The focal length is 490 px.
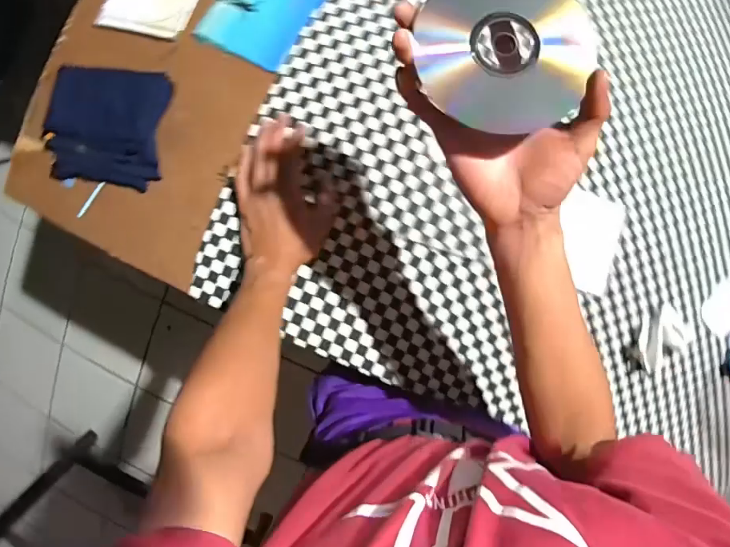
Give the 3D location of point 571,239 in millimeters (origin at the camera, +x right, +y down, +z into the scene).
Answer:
(250, -41, 563)

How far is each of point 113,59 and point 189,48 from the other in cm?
10.1

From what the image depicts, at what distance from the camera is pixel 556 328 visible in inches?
14.05

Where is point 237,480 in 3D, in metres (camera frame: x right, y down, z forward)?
(-0.080, 0.127, 0.278)

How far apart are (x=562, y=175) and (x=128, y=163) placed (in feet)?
1.557

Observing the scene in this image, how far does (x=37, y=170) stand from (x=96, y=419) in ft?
4.083

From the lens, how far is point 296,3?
52.0cm

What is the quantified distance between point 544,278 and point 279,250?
0.914 ft

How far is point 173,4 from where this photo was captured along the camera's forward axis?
50.7 cm

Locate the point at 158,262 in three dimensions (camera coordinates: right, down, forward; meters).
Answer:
(-0.245, -0.012, 0.549)

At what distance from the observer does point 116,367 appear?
1.415m

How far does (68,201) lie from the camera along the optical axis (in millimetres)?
533

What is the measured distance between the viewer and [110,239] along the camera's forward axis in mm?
546

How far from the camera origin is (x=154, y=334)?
4.611ft

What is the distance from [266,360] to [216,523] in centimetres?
17.0

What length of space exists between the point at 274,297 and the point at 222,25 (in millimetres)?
332

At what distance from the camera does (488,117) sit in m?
0.287

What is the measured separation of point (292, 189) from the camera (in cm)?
52.8
